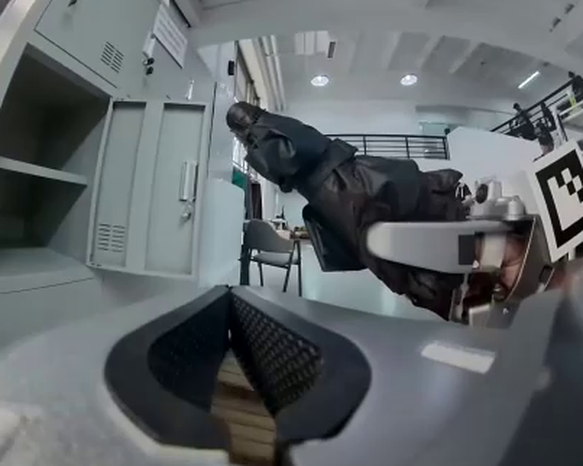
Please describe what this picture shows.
The picture shows a wide-angle view of an indoor space, with a dark gripper in the foreground, an open grey metal locker on the left, a chair in the background, and a bulky black item beside pale mechanical parts and a black-and-white marker on the right.

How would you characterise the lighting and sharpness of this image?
Brightly lit, but somewhat soft and blurry.

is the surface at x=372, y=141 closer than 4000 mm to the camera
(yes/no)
No.

